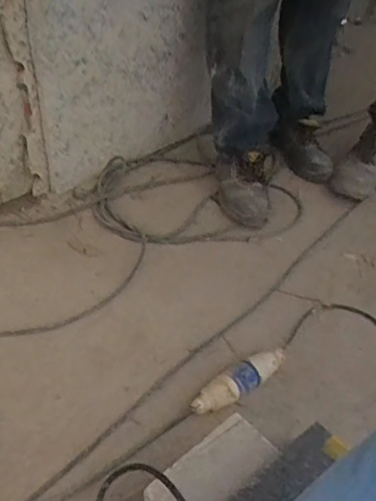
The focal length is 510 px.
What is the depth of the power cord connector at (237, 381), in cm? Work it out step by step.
Opposite edges: (192, 411), (283, 351)
Real size ≈ 18.6 cm
Size in pixels = √((283 - 192)² + (411 - 351)²) = 109 px
Depth = focal length · real size / size in pixels = 510 · 18.6 / 109 = 87.0 cm
